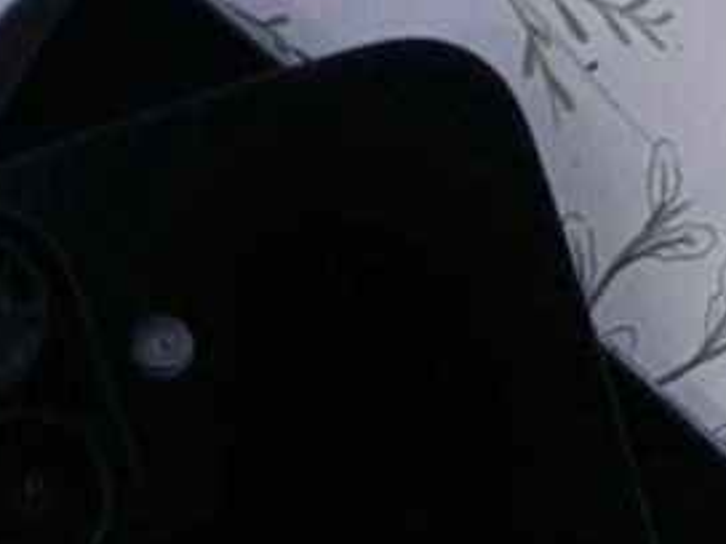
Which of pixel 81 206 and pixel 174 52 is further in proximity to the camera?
pixel 174 52

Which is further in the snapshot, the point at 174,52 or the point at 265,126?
the point at 174,52

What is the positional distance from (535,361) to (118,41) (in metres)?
0.060

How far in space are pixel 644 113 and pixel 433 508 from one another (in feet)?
0.206

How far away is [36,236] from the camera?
0.075 m

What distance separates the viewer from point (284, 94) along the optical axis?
78mm

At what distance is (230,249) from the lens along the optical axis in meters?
0.077

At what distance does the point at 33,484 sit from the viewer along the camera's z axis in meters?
0.075

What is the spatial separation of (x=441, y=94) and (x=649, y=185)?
45 millimetres

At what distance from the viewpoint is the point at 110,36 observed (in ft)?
0.332

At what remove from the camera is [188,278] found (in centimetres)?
7.7

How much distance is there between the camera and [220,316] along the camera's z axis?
0.077 m

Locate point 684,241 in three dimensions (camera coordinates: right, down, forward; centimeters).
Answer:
(4.2, -0.4, 11.3)

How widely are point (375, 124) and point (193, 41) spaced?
0.034 meters

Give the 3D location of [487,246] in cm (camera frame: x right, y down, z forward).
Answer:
(1.1, -0.2, 7.9)

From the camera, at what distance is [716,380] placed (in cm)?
11.3

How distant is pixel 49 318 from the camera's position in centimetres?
7.5

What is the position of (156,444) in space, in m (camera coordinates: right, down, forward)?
(-0.018, 0.015, 0.076)

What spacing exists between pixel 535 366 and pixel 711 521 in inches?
1.84

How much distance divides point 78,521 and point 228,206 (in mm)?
31
